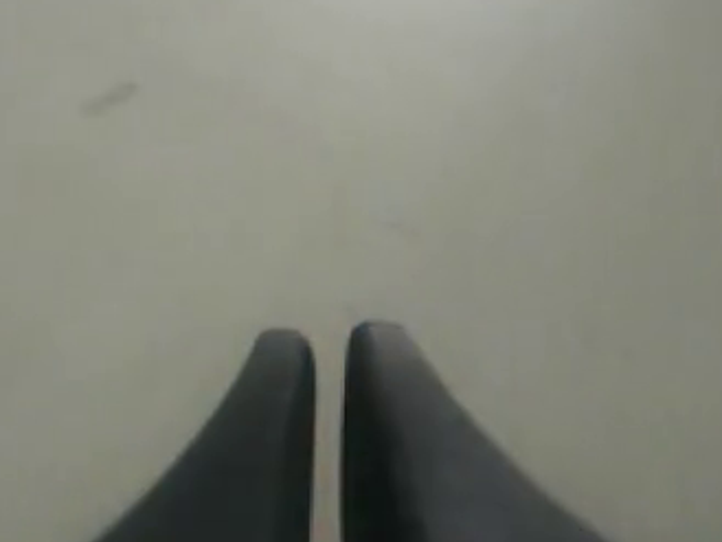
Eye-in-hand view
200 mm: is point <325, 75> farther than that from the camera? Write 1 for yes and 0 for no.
1
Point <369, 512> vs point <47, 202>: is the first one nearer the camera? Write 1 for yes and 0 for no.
1
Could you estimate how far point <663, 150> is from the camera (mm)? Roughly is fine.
490 mm.
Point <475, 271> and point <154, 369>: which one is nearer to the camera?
Point <154, 369>.
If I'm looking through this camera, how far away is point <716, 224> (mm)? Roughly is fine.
487 mm.
